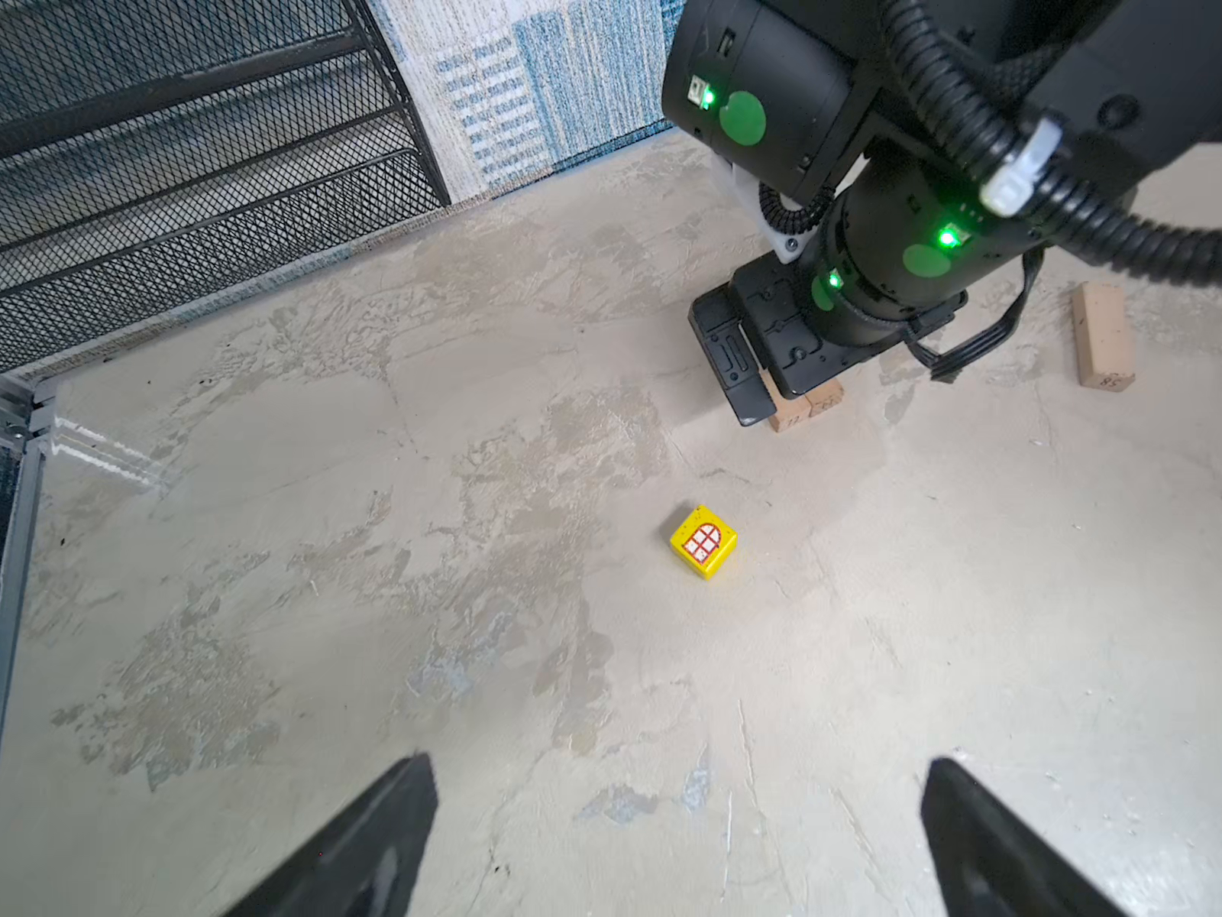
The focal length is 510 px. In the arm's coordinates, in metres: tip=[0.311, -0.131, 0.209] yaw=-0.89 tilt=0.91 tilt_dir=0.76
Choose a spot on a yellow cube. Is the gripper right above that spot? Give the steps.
Yellow cube: at (704, 543)
Going straight down, the gripper lands at: (712, 712)
Gap right in the image ≈ -0.001 m
Gap up in the image ≈ 0.082 m
Image right, in the arm's axes = (cos(yaw), sin(yaw)) = (cos(-0.89), sin(-0.89)) = (0.629, -0.777)
Image up, in the arm's axes = (-sin(yaw), cos(yaw)) = (0.777, 0.629)
Move = gap right × image right + gap up × image up = -0.001 × (0.629, -0.777) + 0.082 × (0.777, 0.629) = (0.063, 0.052) m
Target = tip + move = (0.311, -0.131) + (0.063, 0.052) = (0.374, -0.079) m
Distance to move = √(0.063² + 0.052²) = 0.082 m
Lined up (within 0.02 m)? 0.082 ≥ 0.02, so no
